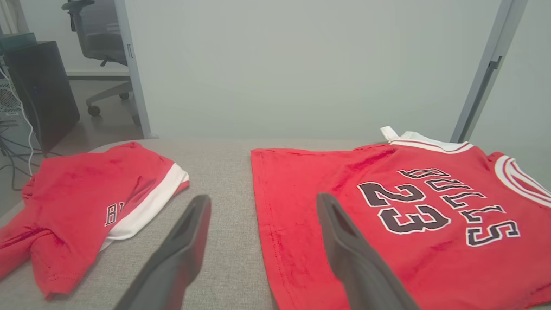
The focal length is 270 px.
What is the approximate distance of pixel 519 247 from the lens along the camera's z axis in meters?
0.267

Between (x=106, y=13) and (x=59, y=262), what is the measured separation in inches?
68.10

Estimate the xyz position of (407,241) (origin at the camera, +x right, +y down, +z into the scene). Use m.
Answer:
(0.139, 0.091, 0.272)

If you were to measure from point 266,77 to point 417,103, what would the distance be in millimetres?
462

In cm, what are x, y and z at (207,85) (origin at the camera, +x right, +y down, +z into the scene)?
(-20.1, -20.6, 80.8)

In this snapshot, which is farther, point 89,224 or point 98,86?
point 98,86

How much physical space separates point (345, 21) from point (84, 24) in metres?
1.559

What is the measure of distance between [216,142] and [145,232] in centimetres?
26.3

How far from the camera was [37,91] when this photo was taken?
1.227m

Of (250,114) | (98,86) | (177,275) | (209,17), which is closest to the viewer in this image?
(177,275)

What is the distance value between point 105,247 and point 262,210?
0.572 ft

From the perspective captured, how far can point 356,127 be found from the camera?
862 millimetres

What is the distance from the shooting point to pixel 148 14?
2.383 feet

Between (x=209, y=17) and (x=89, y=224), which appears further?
(x=209, y=17)

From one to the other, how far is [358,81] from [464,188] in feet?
1.679

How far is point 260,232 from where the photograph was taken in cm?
28.4

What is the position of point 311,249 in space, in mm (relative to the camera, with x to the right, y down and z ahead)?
(37, 96, 264)

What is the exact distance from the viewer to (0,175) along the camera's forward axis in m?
1.073

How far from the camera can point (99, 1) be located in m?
1.484

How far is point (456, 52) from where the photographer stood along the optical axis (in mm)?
764

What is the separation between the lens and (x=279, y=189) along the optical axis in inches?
13.96

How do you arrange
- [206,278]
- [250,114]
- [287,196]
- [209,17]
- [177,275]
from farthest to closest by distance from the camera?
[250,114] > [209,17] > [287,196] > [206,278] > [177,275]

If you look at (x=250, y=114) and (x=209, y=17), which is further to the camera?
(x=250, y=114)
